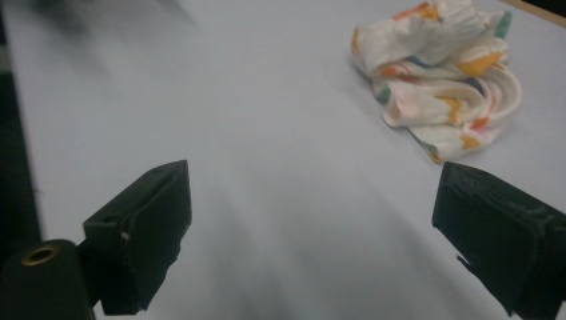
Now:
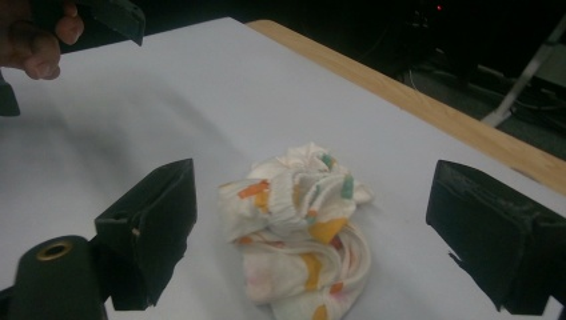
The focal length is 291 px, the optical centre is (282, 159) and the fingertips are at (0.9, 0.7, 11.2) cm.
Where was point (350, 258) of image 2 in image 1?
[492, 101]
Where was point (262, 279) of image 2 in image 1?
[410, 101]
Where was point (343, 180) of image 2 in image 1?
[503, 13]
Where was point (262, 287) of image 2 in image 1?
[410, 107]
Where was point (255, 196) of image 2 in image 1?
[417, 13]
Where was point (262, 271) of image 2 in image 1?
[409, 95]
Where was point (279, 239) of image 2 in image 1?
[424, 72]
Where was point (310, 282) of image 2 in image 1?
[452, 115]
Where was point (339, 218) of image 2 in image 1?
[489, 55]
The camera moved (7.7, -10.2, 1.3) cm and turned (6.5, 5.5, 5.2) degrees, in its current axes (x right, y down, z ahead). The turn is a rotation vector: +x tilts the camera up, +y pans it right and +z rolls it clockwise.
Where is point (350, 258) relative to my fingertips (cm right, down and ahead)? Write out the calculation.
In image 1: (492, 101)
Lens distortion: small
With the camera's turn undone = (492, 101) rotated by (-6.5, -5.5, -5.2) degrees = (445, 121)
Shift in y = 121 - 258 = -137 px
Pixels from centre = 121 - 159 = -38 px
Depth = (focal length · move down - pixels from centre · move ahead) / shift = (291 · (-10.2) - (-38) · 1.3) / (-137) = (-2968.2 - (-49.4)) / (-137) = -2918.8 / (-137) = 21.3 cm
Right of the camera = (x - centre x) · depth / focal length = (350 - 282) · 21.3 / 291 = 5.0 cm
Down from the camera = (y - centre y) · depth / focal length = (258 - 159) · 21.3 / 291 = 7.2 cm
Offset = (right, down, depth) - fingertips = (5.0, 7.2, 21.3) - (0.9, 0.7, 11.2) = (4.1, 6.5, 10.1) cm
Would the fingertips close on that exact spot? no
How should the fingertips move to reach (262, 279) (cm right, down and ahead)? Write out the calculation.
In image 1: (410, 101)
Lens distortion: small
With the camera's turn undone = (410, 101) rotated by (-6.5, -5.5, -5.2) degrees = (372, 127)
Shift in y = 127 - 279 = -152 px
Pixels from centre = 127 - 159 = -32 px
Depth = (focal length · move down - pixels from centre · move ahead) / shift = (291 · (-10.2) - (-32) · 1.3) / (-152) = (-2968.2 - (-41.6)) / (-152) = -2926.6 / (-152) = 19.3 cm
Right of the camera = (x - centre x) · depth / focal length = (262 - 282) · 19.3 / 291 = -1.3 cm
Down from the camera = (y - centre y) · depth / focal length = (279 - 159) · 19.3 / 291 = 8.0 cm
Offset = (right, down, depth) - fingertips = (-1.3, 8.0, 19.3) - (0.9, 0.7, 11.2) = (-2.2, 7.3, 8.1) cm
Would the fingertips close on that exact spot? no
